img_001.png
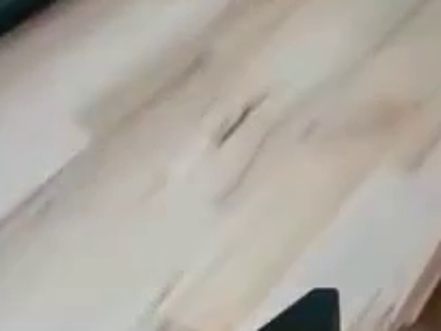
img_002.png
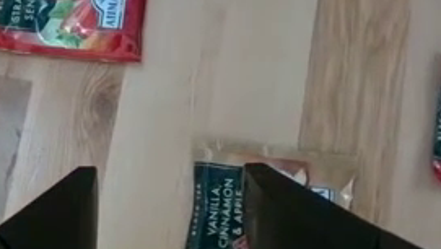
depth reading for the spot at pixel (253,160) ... 0.256 m
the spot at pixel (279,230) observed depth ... 0.089 m
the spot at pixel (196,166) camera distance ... 0.252 m
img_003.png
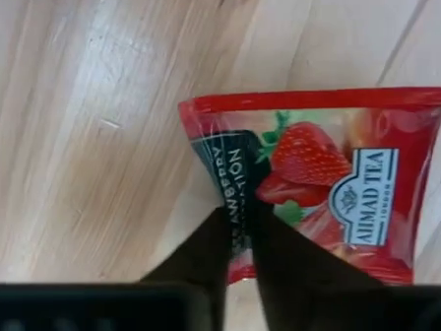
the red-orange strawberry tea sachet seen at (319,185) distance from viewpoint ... 0.087 m
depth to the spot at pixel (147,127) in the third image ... 0.088 m
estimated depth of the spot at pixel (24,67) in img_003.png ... 0.083 m
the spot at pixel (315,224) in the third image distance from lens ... 0.091 m
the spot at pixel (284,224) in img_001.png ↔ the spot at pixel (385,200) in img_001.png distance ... 0.059 m
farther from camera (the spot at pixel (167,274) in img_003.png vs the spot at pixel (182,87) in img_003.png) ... the spot at pixel (182,87) in img_003.png
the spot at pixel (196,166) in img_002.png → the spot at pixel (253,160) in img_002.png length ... 0.027 m
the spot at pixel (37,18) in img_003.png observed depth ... 0.080 m
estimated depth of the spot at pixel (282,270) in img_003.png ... 0.071 m
